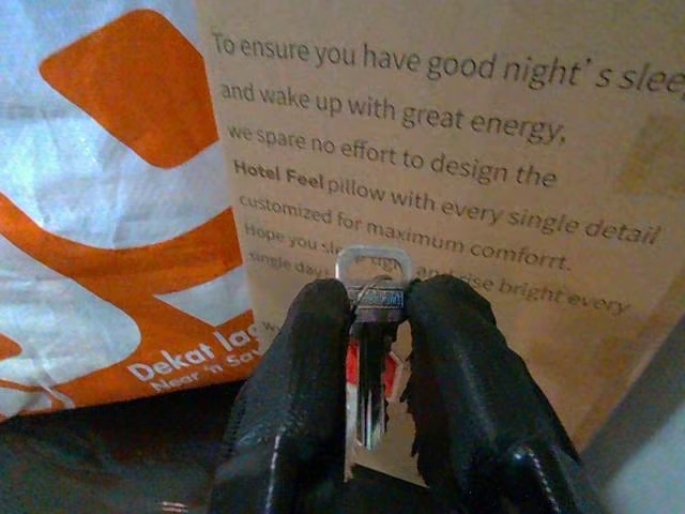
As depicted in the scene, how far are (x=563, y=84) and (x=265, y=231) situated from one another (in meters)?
0.111

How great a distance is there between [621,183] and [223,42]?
0.382 feet

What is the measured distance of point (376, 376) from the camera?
4.12 inches

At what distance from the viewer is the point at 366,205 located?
141mm

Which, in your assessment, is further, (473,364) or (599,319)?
(599,319)

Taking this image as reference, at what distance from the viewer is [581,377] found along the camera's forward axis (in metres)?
0.155

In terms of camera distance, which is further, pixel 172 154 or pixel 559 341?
pixel 172 154

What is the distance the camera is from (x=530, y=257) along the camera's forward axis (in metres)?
0.132

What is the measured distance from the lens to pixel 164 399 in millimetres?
323

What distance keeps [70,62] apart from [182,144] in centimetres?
4.8

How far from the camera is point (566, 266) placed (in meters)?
0.130

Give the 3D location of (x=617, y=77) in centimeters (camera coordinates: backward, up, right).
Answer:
(-9.7, 3.9, 6.2)

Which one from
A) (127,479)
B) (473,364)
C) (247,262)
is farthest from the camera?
(127,479)

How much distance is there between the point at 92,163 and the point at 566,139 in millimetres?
180

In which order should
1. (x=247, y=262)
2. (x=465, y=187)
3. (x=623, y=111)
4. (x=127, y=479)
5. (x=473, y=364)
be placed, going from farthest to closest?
(x=127, y=479) > (x=247, y=262) > (x=465, y=187) > (x=623, y=111) > (x=473, y=364)

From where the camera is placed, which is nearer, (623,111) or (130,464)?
(623,111)

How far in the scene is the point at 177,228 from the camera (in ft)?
0.688

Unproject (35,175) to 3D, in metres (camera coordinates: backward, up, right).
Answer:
(-0.186, 0.033, -0.132)

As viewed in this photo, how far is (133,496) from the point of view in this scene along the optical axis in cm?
27.7

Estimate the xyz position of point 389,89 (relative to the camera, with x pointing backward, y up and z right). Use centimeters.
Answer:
(-11.6, 4.3, 1.2)

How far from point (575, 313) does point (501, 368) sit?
0.089 m

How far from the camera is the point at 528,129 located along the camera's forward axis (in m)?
0.110

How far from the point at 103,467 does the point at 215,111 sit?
0.269 metres
